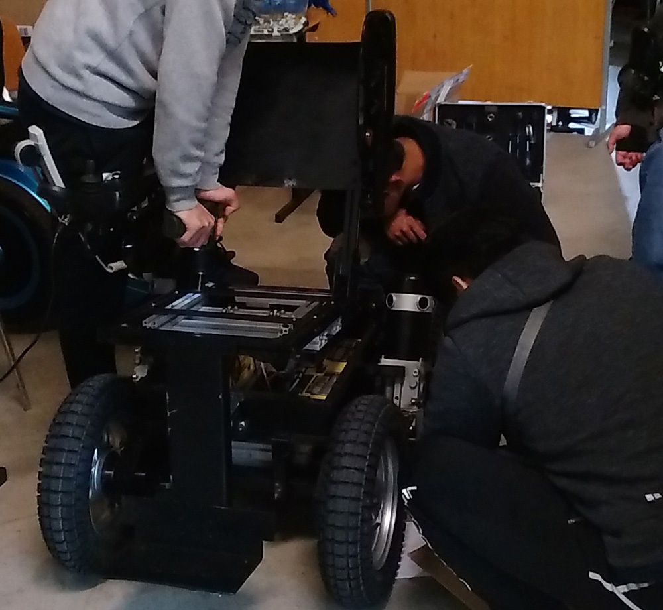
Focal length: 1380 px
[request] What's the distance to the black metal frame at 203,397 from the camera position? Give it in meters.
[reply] 2.65 metres
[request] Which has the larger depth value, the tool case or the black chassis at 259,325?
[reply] The tool case
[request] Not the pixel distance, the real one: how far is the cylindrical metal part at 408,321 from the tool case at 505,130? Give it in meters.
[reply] 1.43 metres
